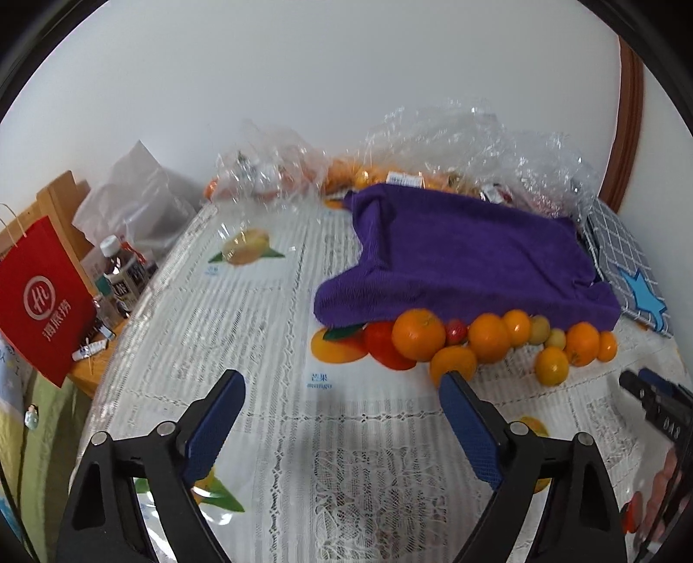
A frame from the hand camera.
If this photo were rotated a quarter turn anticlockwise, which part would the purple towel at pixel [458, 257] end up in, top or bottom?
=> top
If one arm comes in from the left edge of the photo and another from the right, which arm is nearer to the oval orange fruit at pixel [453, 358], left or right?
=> right
